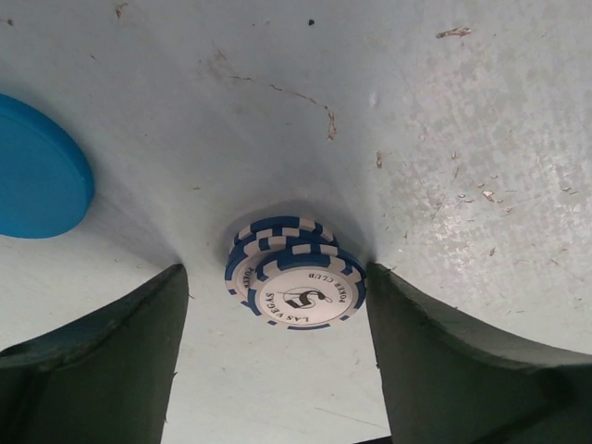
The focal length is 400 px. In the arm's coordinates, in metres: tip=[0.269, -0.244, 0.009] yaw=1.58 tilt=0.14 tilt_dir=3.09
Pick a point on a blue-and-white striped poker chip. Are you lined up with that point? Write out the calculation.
Blue-and-white striped poker chip: at (305, 291)
Going straight down, the gripper lands at: (275, 270)
Gap right in the picture ~ 0.010 m
Gap up in the picture ~ 0.008 m (measured parallel to the ground, though from here the point appears below the landing spot)
Picture right, in the arm's axes = (cos(yaw), sin(yaw)) = (cos(1.58), sin(1.58)) = (-0.009, 1.000)
Picture up, in the arm's axes = (-sin(yaw), cos(yaw)) = (-1.000, -0.009)
Move = gap right * picture right + gap up * picture up = 0.010 * (-0.009, 1.000) + 0.008 * (-1.000, -0.009) = (-0.008, 0.010) m
Target = tip + move = (0.269, -0.244) + (-0.008, 0.010) = (0.261, -0.234) m
Distance to move = sqrt((-0.008)**2 + 0.010**2) = 0.013 m
Lined up (within 0.02 m)? 0.013 < 0.02, so yes
